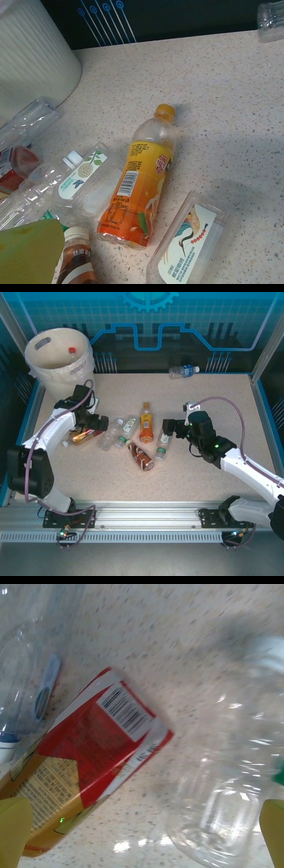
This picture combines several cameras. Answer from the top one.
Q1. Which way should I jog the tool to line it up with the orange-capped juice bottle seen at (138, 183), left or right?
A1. left

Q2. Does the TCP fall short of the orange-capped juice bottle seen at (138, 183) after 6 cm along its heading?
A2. yes

